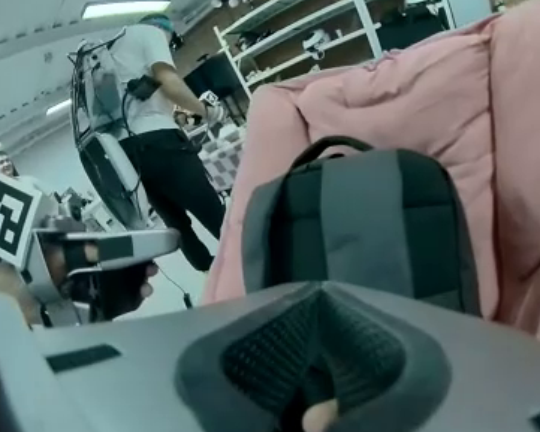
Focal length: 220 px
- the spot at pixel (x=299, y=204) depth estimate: 25.7 cm
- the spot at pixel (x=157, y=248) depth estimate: 20.0 cm
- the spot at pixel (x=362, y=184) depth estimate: 18.9 cm
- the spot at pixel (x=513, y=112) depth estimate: 16.0 cm
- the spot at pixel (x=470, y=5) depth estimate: 115.6 cm
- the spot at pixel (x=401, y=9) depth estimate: 151.2 cm
